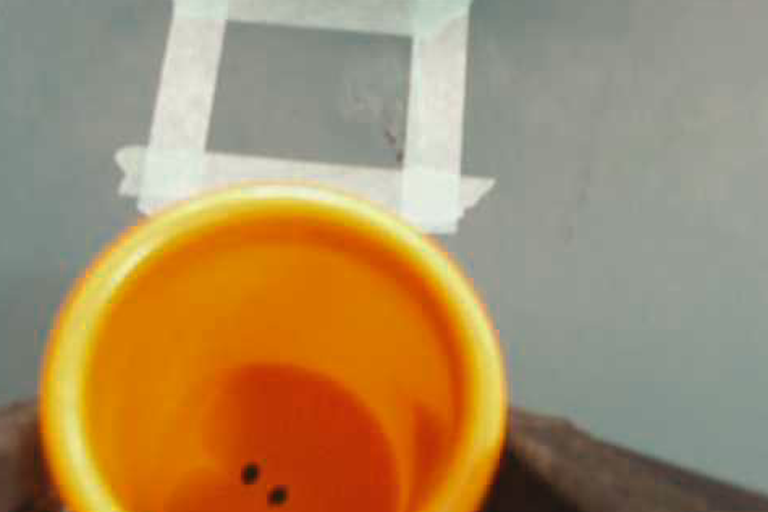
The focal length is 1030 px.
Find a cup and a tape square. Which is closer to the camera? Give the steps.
Cup: pixel (270, 406), depth ≈ 15.9 cm
Tape square: pixel (309, 105), depth ≈ 20.6 cm
Comparison: 15.9 < 20.6
Closer to the camera: cup
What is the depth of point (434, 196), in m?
0.195
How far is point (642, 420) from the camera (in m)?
0.177
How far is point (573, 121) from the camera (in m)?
0.205
